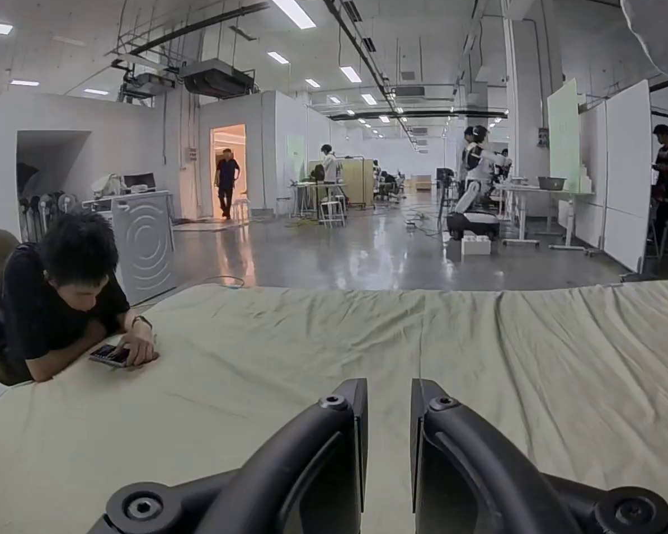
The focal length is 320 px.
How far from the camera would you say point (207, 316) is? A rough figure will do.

0.9m

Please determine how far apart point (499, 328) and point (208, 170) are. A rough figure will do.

7.8m

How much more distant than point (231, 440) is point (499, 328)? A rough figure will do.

0.3m

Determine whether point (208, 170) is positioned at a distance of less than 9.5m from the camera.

yes

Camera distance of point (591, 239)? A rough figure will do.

2.9m

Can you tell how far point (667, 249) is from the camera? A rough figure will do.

2.2m

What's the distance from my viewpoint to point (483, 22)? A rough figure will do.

4.8m

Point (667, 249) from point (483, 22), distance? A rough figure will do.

5.7m

